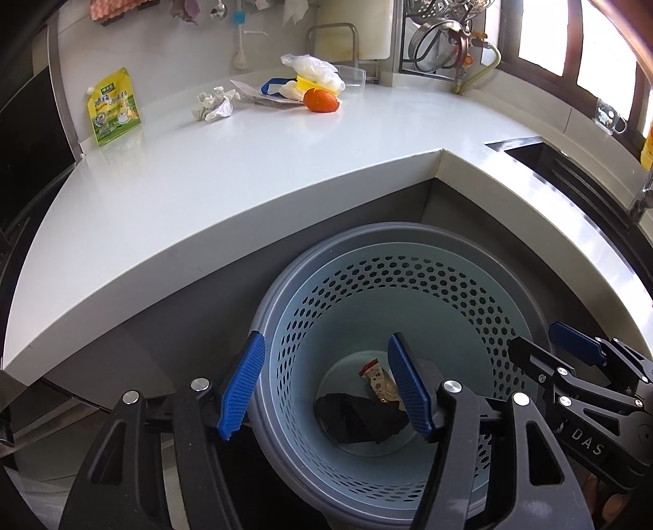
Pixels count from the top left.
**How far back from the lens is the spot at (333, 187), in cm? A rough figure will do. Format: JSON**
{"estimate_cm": 17}

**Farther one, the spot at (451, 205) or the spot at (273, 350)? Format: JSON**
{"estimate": "spot at (451, 205)"}

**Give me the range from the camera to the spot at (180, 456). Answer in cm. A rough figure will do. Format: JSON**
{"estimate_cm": 4}

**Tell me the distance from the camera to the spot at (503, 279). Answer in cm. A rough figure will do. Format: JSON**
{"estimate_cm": 21}

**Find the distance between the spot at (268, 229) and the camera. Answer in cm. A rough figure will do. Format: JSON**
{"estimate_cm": 17}

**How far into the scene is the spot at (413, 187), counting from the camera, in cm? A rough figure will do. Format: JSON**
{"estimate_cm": 26}

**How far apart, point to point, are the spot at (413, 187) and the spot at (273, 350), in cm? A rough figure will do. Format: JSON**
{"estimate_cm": 22}

